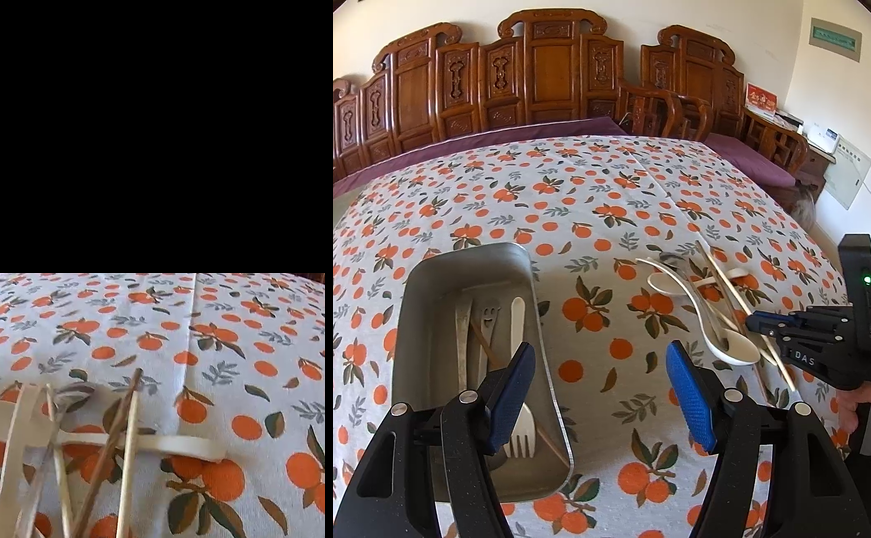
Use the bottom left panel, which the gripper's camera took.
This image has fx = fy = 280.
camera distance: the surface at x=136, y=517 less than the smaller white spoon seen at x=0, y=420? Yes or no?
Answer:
yes
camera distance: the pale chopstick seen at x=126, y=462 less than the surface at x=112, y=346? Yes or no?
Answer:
yes
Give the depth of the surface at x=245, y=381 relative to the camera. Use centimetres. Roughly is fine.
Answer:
approximately 22 centimetres
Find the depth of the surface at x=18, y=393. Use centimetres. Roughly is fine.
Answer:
approximately 20 centimetres
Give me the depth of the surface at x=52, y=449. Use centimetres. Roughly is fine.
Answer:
approximately 16 centimetres
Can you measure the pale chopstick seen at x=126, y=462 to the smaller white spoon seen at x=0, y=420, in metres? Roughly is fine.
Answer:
approximately 0.08 metres
